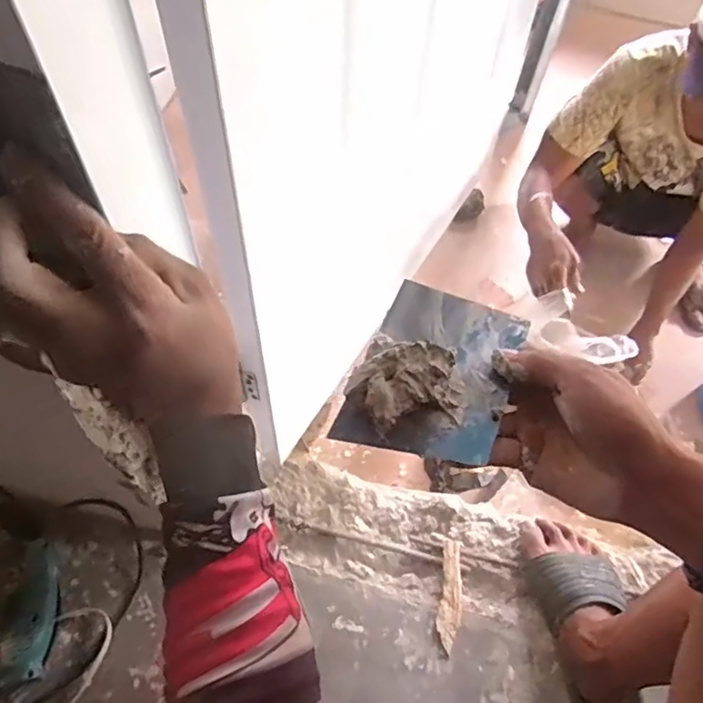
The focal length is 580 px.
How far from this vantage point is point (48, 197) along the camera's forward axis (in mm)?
267

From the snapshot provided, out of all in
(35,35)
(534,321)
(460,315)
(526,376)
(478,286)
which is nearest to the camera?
(35,35)

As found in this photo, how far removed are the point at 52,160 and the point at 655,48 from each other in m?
1.127

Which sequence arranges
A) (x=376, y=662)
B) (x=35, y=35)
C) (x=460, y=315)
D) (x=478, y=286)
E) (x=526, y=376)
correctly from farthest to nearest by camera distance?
(x=478, y=286), (x=376, y=662), (x=460, y=315), (x=526, y=376), (x=35, y=35)

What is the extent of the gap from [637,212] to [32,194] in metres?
1.304

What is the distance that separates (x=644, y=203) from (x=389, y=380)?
1146 millimetres

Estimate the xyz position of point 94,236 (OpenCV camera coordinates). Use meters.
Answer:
(-0.119, -0.053, 0.271)

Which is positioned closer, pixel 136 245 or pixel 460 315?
pixel 136 245

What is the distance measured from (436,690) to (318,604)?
18.8 cm

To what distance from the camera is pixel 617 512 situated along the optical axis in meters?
0.339

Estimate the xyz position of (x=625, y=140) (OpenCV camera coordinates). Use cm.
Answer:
(53.2, -40.7, 116.5)

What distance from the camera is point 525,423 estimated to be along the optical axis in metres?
0.382

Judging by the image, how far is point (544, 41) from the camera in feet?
5.070

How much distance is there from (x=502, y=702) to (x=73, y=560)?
2.004 ft

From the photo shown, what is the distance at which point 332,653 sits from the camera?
0.749 m

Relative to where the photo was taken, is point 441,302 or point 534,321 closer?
point 441,302

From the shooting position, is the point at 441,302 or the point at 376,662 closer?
the point at 441,302

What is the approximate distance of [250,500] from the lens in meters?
0.336

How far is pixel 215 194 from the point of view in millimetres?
450

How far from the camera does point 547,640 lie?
2.531 ft

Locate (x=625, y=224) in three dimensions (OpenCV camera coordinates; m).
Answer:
(0.615, -0.283, 1.334)

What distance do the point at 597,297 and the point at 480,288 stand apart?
282 millimetres

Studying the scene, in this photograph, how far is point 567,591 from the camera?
0.740 meters
